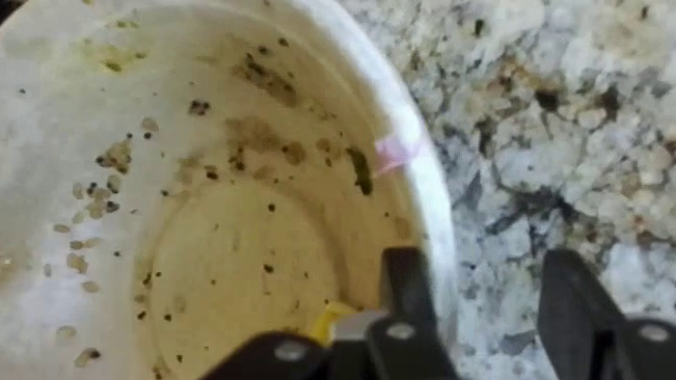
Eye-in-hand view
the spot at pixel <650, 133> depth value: 0.194 meters
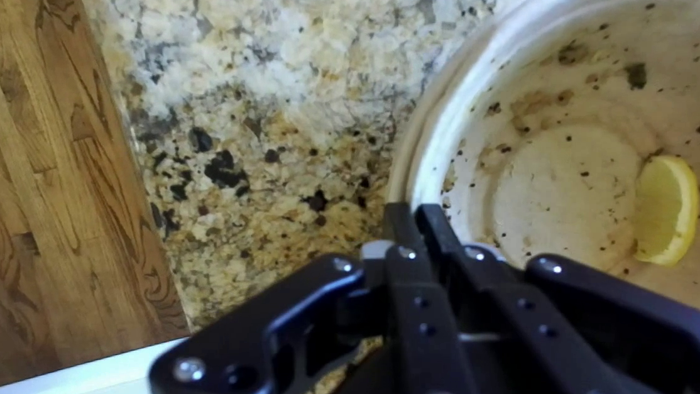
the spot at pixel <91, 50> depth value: 1.080 meters
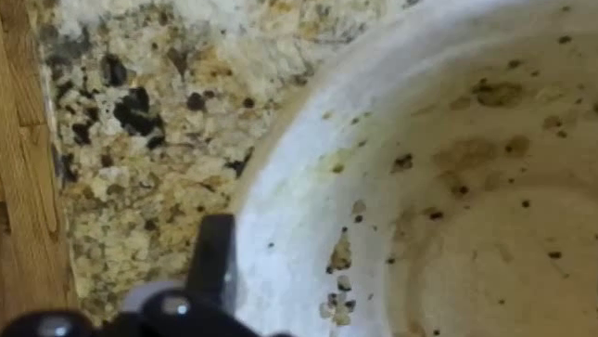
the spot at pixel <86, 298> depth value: 0.287 meters
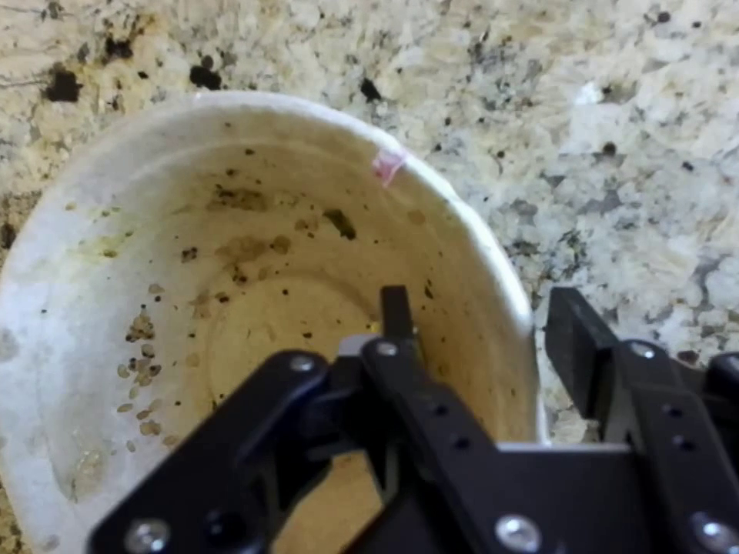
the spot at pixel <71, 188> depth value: 0.168 meters
